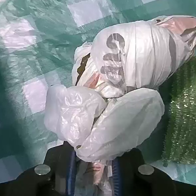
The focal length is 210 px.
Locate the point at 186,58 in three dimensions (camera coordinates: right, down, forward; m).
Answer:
(0.052, -0.022, 0.111)

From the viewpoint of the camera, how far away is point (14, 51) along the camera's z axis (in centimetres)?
17.7

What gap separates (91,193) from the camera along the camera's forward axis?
103 mm

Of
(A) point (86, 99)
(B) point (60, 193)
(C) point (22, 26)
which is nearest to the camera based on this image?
(B) point (60, 193)

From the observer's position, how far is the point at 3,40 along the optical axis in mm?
176

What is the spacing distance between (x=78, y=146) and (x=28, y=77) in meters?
0.109

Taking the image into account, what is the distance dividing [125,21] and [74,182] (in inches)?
6.04

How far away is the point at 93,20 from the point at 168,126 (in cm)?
11.8

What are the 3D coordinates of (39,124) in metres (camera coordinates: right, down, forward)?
(-0.054, 0.025, 0.183)

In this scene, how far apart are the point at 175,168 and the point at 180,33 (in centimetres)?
14.6

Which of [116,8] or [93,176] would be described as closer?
[93,176]

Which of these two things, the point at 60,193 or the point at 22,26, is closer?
the point at 60,193

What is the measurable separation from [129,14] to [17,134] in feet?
0.517

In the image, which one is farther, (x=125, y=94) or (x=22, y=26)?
(x=22, y=26)

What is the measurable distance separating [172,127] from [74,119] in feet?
0.353

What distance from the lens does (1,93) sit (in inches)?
7.04

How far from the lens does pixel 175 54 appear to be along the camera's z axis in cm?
10.3

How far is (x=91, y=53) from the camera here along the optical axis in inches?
4.38

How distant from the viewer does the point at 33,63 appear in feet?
0.588

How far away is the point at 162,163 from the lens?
192 millimetres

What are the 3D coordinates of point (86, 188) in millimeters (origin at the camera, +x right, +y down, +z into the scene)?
(-6, 49, 103)

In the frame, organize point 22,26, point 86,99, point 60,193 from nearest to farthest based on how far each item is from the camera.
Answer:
point 60,193, point 86,99, point 22,26

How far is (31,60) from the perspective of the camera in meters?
0.179
